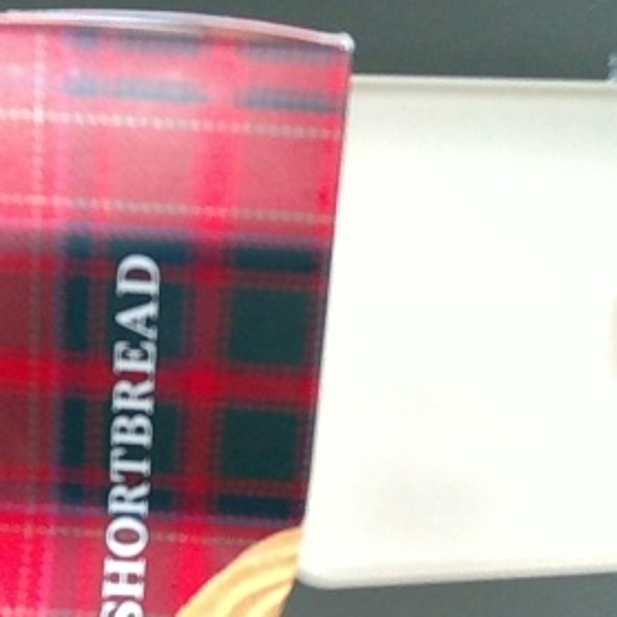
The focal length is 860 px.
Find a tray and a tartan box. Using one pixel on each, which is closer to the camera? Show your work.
Tray: at (505, 434), depth ≈ 47.9 cm
Tartan box: at (136, 169), depth ≈ 8.0 cm
Compare the depths: 8.0 < 47.9
Closer: tartan box
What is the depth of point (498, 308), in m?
0.47
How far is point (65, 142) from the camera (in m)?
0.08
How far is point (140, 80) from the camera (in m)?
0.08
